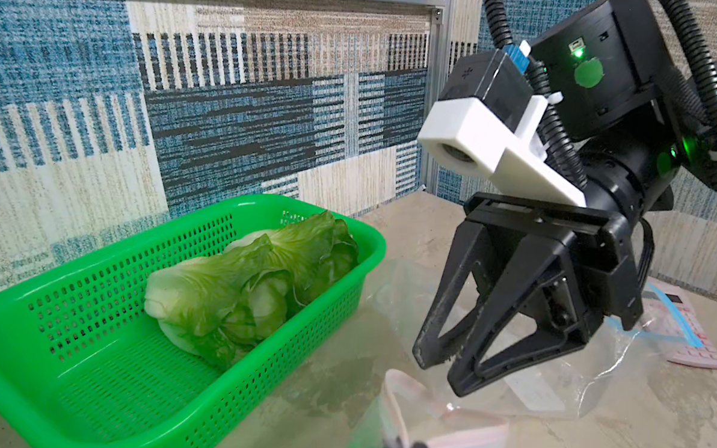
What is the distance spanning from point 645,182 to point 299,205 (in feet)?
1.503

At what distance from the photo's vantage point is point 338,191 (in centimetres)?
78.4

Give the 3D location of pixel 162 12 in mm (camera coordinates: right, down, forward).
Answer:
(-219, -226, 500)

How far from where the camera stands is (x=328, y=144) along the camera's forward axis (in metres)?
0.733

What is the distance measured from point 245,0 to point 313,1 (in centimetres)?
11.3

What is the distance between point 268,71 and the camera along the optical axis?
0.617 meters

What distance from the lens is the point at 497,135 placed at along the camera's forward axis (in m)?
0.176

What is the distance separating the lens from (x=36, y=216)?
47.4 centimetres

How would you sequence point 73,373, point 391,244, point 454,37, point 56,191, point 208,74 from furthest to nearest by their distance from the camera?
point 454,37
point 391,244
point 208,74
point 56,191
point 73,373

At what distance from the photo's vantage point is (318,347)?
0.482 m

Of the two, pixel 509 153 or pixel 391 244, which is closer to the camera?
pixel 509 153

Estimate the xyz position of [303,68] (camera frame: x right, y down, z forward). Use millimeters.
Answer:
(-81, -228, 654)

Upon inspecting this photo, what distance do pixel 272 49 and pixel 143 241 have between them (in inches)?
11.89

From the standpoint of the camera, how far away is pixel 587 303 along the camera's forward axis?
0.668ft

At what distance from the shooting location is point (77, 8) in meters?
0.447

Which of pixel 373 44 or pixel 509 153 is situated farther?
pixel 373 44

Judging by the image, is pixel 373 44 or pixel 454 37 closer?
pixel 373 44

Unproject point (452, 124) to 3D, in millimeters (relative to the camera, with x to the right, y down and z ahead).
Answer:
(42, -41, 176)

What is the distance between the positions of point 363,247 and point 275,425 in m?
0.220

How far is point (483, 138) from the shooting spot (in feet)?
0.571

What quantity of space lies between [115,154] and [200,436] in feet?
1.073

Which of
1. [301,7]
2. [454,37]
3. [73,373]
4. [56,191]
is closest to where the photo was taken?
[73,373]

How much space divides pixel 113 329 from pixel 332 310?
0.244 m
